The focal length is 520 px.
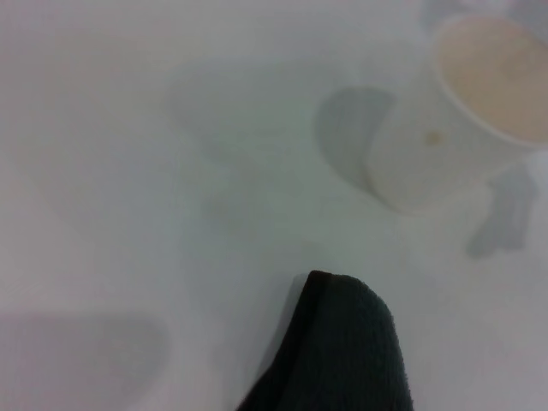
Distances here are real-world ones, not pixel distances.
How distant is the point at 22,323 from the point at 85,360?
2.7cm

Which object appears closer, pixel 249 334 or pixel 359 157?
pixel 249 334

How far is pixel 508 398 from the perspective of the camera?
9.39 inches

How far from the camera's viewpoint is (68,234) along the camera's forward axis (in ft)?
0.697

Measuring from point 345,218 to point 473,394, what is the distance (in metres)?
0.096

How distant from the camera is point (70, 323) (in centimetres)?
19.8

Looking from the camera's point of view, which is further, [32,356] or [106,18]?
[106,18]

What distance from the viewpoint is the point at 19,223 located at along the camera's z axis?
0.685ft

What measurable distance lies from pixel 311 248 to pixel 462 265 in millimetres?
81

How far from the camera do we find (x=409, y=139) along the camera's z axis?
0.757ft

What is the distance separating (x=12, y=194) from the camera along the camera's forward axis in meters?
0.213

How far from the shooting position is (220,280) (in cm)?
22.3

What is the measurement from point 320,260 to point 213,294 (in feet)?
0.175

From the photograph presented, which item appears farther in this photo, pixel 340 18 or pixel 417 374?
pixel 340 18

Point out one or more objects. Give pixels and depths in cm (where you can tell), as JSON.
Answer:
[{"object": "cup", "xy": [445, 128], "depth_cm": 20.9}, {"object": "rag", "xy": [338, 347]}]

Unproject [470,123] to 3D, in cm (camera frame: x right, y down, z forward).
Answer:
(7.6, -3.2, 19.8)

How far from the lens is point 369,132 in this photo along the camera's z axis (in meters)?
0.285

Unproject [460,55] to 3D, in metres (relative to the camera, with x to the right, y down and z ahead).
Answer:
(0.082, -0.065, 0.225)
